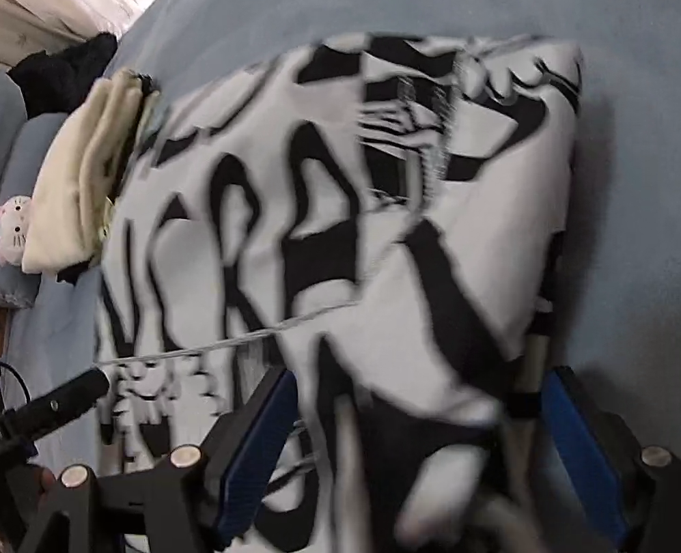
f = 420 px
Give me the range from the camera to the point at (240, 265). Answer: 0.190 m from the camera.
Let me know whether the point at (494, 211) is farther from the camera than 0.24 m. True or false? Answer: false
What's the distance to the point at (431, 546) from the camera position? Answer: About 0.093 m from the camera.
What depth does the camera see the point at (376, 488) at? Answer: Approximately 0.108 m.
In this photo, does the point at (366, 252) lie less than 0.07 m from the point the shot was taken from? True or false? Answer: false
